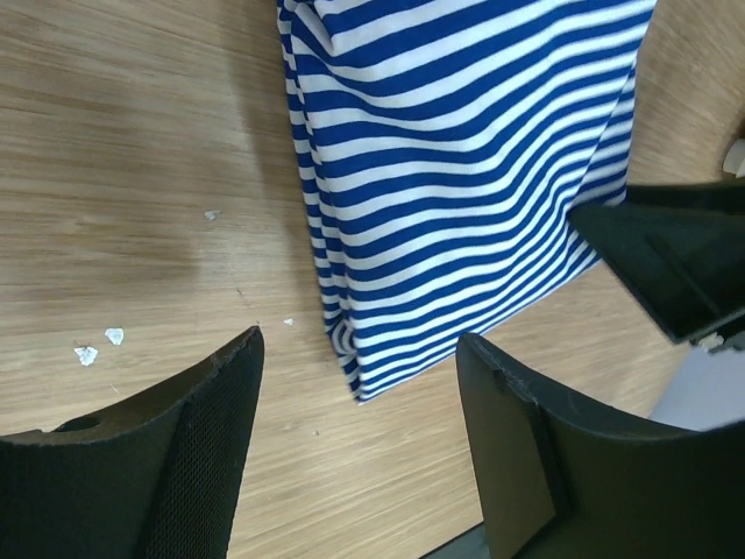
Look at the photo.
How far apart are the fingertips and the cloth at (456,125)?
It's 7.6 centimetres.
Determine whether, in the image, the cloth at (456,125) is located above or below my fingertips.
In the image, the cloth at (456,125) is above the fingertips.
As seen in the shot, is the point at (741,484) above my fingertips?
No.
